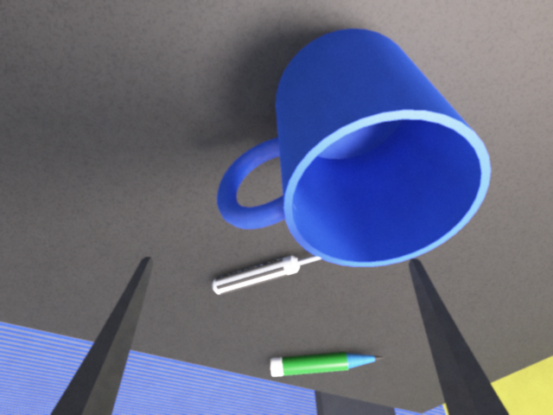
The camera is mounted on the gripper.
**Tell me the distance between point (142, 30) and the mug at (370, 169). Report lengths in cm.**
Approx. 14.0 centimeters.

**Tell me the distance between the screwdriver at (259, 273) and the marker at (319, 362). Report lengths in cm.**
Approx. 16.8 centimeters.

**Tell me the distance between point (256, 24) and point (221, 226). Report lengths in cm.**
Approx. 13.9 centimeters.

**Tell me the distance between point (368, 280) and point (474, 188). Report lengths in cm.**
Approx. 19.1 centimeters.

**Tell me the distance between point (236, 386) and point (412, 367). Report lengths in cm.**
Approx. 231.5 centimeters.

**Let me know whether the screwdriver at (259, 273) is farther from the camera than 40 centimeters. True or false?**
False.

